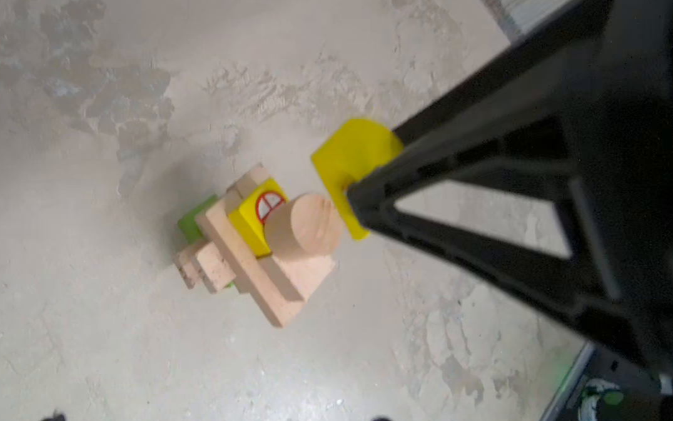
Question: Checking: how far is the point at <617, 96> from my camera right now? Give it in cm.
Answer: 8.2 centimetres.

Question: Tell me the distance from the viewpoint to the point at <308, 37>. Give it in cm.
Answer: 43.8 centimetres.

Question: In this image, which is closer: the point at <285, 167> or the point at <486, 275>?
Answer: The point at <486, 275>.

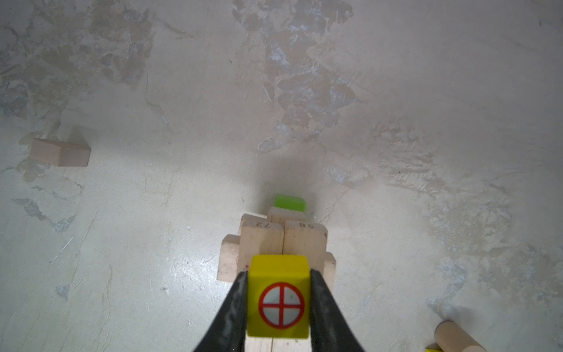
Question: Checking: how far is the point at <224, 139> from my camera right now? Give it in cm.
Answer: 21.5 centimetres.

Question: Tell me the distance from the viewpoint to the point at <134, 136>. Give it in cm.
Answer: 21.8 centimetres.

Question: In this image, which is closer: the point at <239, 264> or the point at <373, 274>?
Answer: The point at <239, 264>.

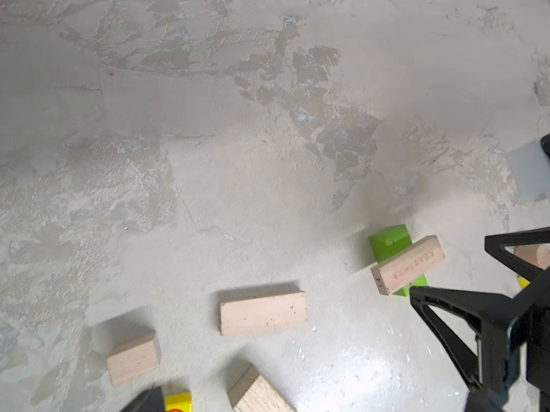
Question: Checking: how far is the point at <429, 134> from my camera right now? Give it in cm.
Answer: 37.8 centimetres.

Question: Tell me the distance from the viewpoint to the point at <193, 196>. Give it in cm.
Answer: 29.6 centimetres.

